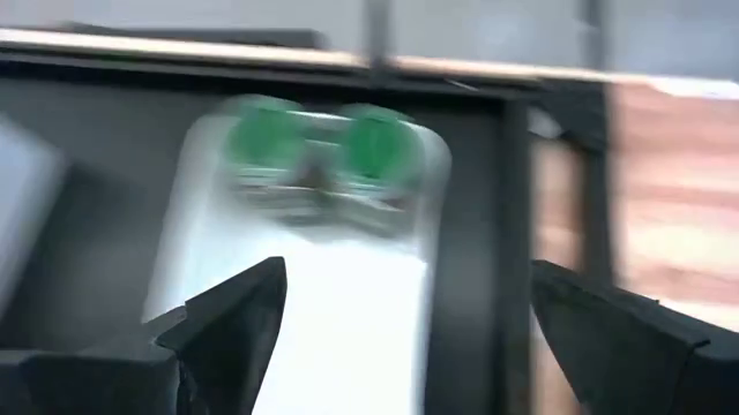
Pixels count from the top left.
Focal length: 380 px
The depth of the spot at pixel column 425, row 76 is 11.6 in.
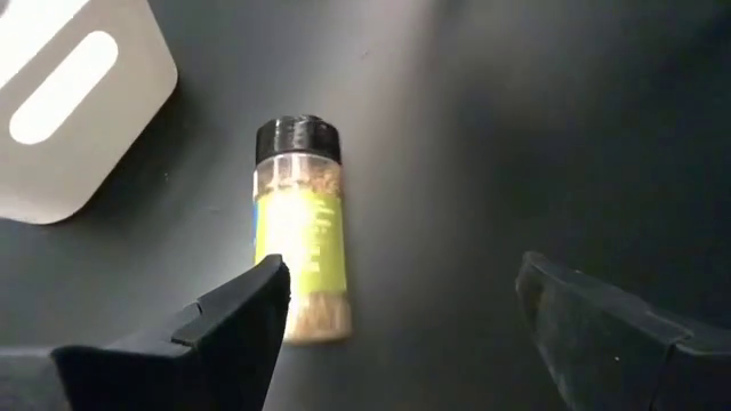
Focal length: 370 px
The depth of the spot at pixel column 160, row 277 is 8.0 in.
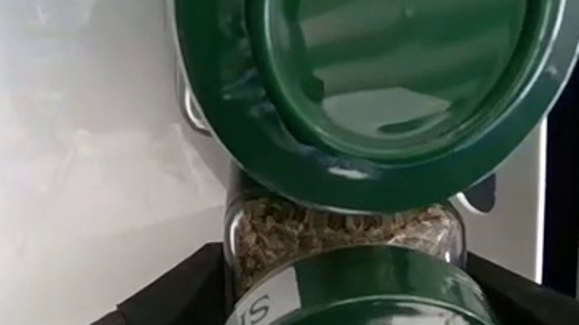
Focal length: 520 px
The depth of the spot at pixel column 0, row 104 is 5.8 in.
